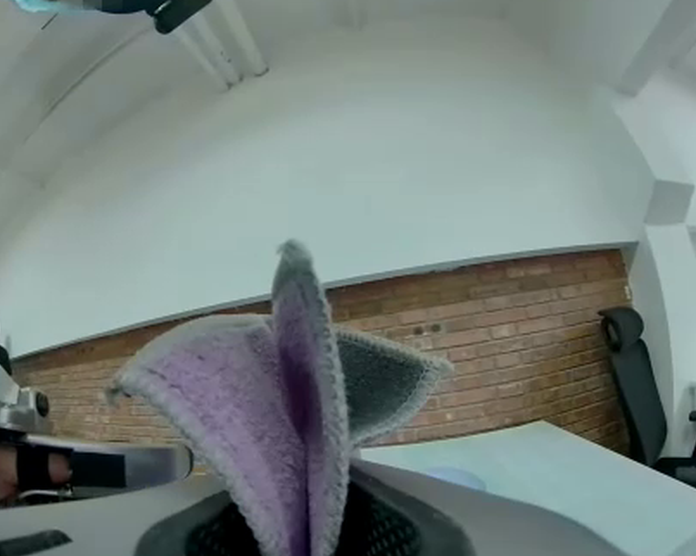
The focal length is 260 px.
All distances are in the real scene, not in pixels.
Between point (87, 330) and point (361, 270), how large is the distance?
4.959 ft

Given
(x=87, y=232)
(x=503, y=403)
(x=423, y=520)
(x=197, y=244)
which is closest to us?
(x=423, y=520)

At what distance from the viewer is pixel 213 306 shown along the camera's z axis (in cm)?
98.2

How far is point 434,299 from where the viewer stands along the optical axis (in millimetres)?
1046

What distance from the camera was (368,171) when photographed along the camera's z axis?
1.08 meters

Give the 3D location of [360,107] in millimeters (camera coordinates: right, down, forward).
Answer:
(72, -816, 1188)

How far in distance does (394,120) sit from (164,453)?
1.37 m

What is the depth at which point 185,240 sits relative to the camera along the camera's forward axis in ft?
3.52

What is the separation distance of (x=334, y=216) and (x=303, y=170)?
277 mm

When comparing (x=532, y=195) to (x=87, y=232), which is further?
(x=87, y=232)

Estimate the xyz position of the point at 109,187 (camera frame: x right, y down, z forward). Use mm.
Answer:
(-1475, -657, 1265)

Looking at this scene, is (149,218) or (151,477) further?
(149,218)

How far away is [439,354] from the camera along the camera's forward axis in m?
0.98

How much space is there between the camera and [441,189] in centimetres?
102.7

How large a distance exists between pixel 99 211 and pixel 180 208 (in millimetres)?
737

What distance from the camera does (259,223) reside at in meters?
1.05

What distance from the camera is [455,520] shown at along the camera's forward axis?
0.166 feet
